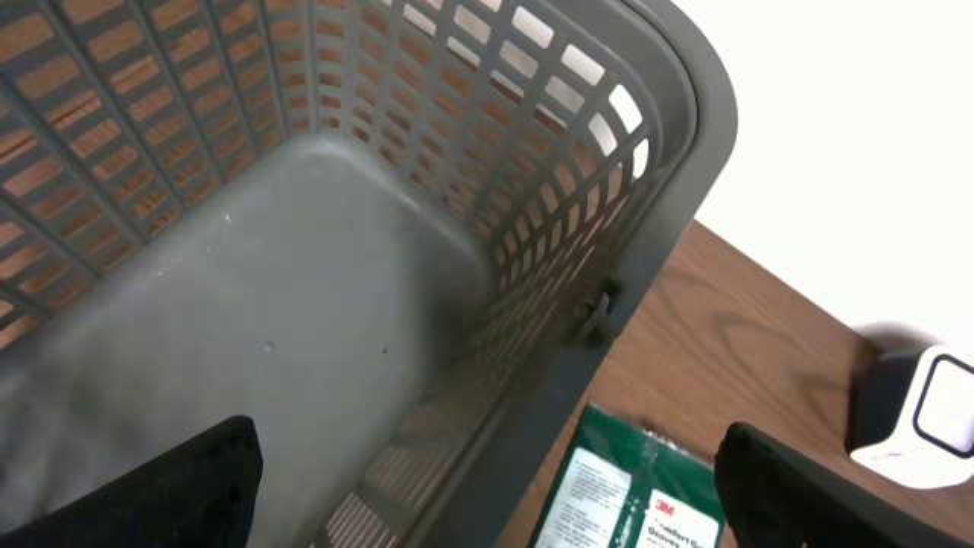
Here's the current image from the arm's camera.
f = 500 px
| gripper advance needed to reach the grey plastic lattice basket at (346,195) | 37 cm |
| the grey plastic lattice basket at (346,195) lateral side vs the fingertips | Left |
